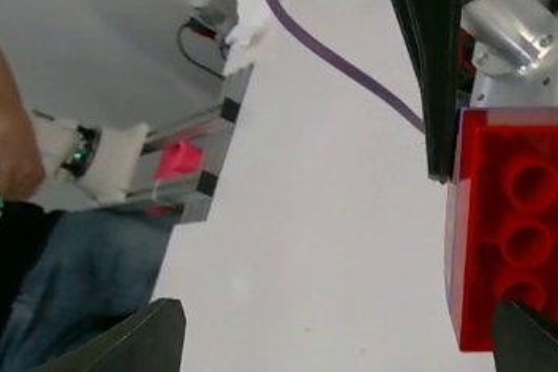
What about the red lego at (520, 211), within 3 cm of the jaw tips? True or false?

False.

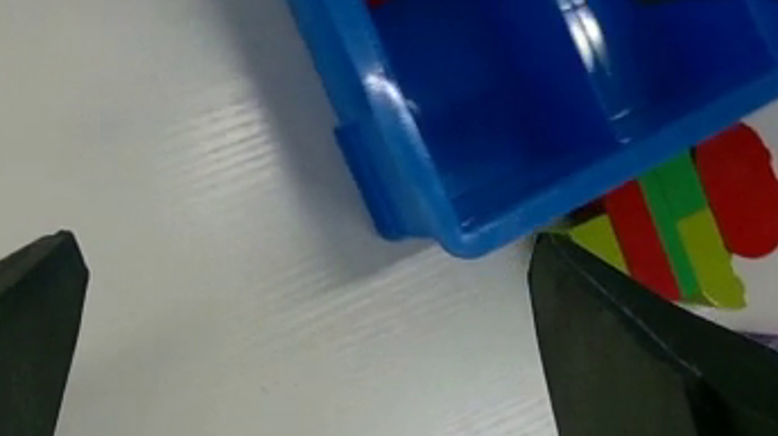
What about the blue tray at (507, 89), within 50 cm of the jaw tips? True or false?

True.

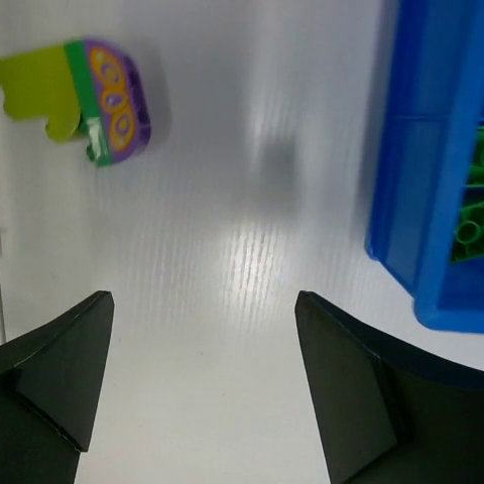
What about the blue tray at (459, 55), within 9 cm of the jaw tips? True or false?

False.

